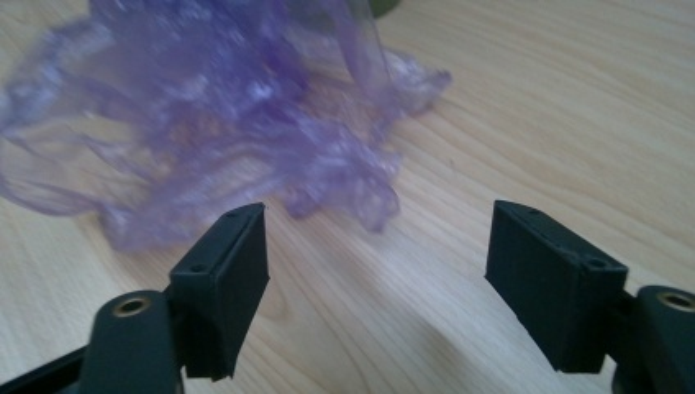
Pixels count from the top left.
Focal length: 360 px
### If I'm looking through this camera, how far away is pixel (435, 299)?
Estimated at 0.128 m.

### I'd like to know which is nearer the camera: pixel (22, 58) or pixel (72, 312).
Pixel (72, 312) is closer.

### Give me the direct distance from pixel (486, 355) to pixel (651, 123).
Estimated: 0.165 m.

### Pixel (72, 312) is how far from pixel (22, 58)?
approx 0.196 m

